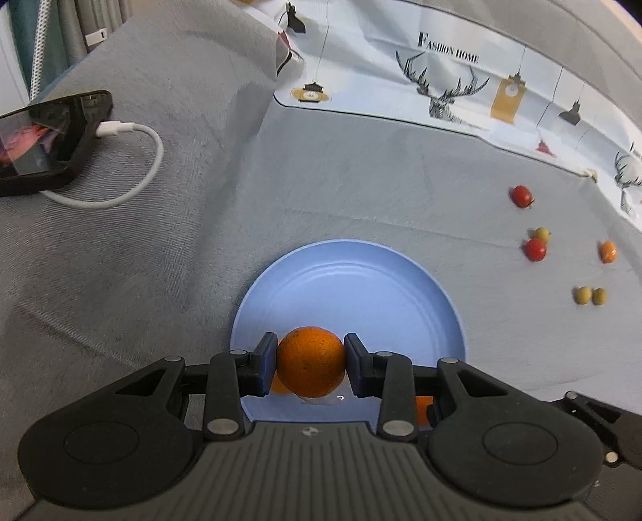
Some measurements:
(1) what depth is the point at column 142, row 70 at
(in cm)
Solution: 16.6
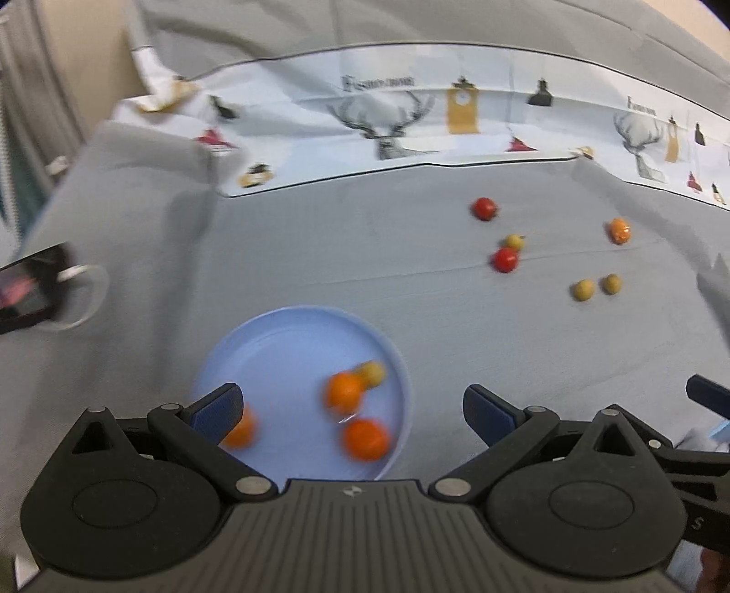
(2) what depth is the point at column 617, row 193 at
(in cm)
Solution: 44.2
